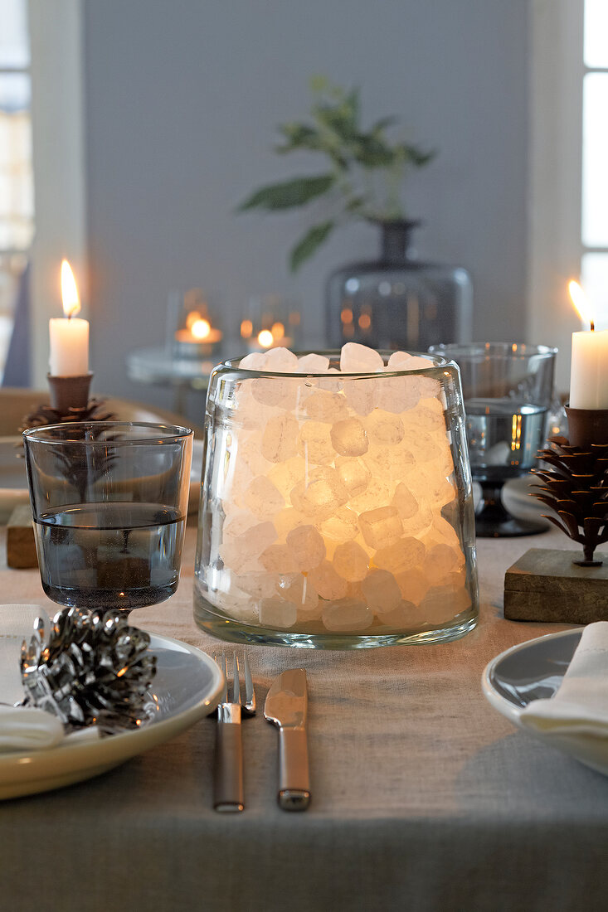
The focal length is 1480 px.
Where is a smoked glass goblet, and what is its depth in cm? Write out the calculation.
Location: (109, 511)
Endpoints: (107, 421), (110, 608)
Apparent span = √((110 - 107)² + (608 - 421)²) = 187 px
True span ≈ 10.6 cm
Distance from the camera = focal length × true span / apparent span = 1480 × 10.6 / 187 = 83.9 cm
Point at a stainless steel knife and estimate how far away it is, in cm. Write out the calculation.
Location: (291, 738)
Endpoints: (286, 672), (295, 809)
Apparent span = √((295 - 286)² + (809 - 672)²) = 137 px
True span ≈ 6.8 cm
Distance from the camera = focal length × true span / apparent span = 1480 × 6.8 / 137 = 73.5 cm
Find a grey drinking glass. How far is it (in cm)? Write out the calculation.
Location: (502, 420)
Endpoints: (502, 342), (502, 536)
Apparent span = 536 - 342 = 194 px
True span ≈ 15.4 cm
Distance from the camera = focal length × true span / apparent span = 1480 × 15.4 / 194 = 117.5 cm
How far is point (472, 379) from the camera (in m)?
1.21
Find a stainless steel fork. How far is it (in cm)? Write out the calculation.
Location: (232, 736)
Endpoints: (226, 811), (235, 654)
Apparent span = √((235 - 226)² + (811 - 654)²) = 157 px
True span ≈ 7.6 cm
Distance from the camera = focal length × true span / apparent span = 1480 × 7.6 / 157 = 71.6 cm
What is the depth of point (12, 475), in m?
1.32
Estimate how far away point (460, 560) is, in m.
0.89
